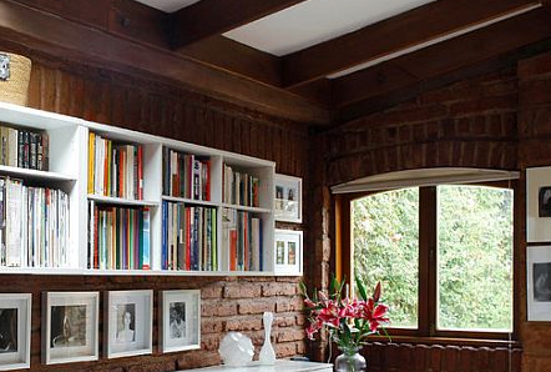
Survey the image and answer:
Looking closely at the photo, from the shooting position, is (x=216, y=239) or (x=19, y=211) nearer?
(x=19, y=211)

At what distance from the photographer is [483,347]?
5.04 metres

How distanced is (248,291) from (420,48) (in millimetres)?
1768

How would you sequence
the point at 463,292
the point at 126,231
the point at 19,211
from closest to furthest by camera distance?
1. the point at 19,211
2. the point at 126,231
3. the point at 463,292

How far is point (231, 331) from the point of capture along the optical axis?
15.3ft

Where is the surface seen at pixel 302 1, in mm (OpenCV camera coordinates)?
(113, -821, 3780)

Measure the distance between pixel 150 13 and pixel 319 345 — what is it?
8.18 feet

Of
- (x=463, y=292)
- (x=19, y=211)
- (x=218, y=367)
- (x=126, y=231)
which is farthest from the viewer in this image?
(x=463, y=292)

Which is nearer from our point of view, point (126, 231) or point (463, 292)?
point (126, 231)

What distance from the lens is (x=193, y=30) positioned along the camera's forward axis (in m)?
4.00

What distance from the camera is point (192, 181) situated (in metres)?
4.09

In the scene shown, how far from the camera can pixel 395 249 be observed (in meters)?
5.44

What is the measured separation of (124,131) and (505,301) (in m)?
2.72

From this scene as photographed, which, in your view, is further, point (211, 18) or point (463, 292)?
point (463, 292)

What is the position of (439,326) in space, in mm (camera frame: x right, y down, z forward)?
(1037, 896, 5246)

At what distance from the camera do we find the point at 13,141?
3.20m

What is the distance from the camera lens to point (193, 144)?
4380 millimetres

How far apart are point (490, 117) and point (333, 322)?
1.54 m

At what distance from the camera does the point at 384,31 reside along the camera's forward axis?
15.2 feet

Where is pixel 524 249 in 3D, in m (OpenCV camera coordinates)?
(1.45, 0.38, 4.93)

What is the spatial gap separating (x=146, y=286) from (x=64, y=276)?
0.59 m

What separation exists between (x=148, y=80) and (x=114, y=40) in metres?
0.42

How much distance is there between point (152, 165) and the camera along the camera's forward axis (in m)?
3.80
